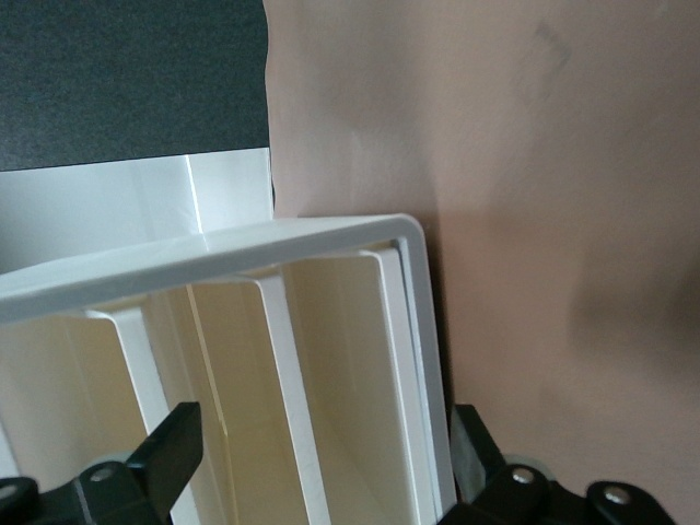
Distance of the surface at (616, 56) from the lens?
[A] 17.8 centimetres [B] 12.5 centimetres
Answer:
[B] 12.5 centimetres
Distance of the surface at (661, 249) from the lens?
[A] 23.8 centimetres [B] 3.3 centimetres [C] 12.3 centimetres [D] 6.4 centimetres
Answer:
[C] 12.3 centimetres
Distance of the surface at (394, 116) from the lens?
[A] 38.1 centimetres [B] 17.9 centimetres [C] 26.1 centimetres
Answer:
[C] 26.1 centimetres
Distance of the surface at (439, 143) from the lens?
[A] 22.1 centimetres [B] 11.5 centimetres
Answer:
[A] 22.1 centimetres
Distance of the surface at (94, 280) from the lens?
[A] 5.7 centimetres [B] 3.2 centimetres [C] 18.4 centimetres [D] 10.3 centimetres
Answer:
[C] 18.4 centimetres
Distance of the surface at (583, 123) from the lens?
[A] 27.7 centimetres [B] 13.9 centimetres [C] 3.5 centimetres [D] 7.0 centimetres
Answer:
[B] 13.9 centimetres
